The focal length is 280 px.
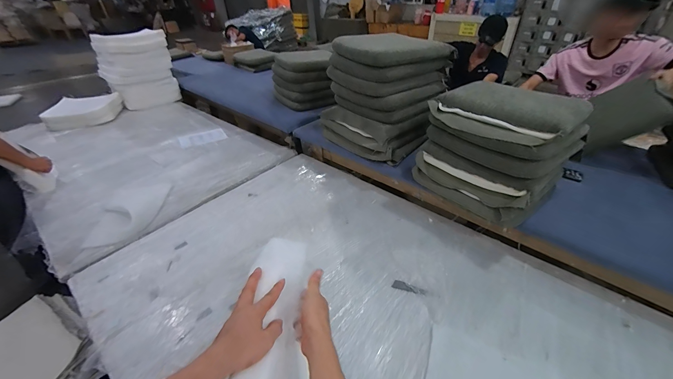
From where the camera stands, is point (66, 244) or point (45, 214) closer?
point (66, 244)

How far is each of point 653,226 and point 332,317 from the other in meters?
1.165

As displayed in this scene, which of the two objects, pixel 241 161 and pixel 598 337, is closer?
pixel 598 337

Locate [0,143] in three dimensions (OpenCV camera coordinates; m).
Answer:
(-1.557, -0.211, 1.312)

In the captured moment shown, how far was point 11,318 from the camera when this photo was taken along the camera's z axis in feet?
3.774

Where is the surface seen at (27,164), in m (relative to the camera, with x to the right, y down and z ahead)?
(-1.588, -0.129, 1.454)

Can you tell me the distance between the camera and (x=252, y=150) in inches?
70.96

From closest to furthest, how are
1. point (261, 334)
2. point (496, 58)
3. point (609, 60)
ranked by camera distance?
point (261, 334) → point (609, 60) → point (496, 58)

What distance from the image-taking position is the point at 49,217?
134.7cm

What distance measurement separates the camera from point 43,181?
1.569 m

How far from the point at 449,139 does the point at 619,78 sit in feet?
4.443

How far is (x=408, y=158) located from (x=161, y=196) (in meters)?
1.233

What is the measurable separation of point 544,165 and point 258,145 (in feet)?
5.069

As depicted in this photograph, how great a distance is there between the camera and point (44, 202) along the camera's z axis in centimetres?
144.2

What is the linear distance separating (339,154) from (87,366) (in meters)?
1.296

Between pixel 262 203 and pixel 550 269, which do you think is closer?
pixel 550 269

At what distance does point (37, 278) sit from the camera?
169.4 cm

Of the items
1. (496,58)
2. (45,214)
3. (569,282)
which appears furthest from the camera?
(496,58)

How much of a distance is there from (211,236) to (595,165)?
5.648 ft

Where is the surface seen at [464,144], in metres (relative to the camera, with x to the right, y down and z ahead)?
(0.459, -0.161, 1.011)

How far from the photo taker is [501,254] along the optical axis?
1095 millimetres

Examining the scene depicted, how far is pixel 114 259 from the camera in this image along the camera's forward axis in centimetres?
112.0

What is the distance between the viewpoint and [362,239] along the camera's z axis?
116.8 centimetres
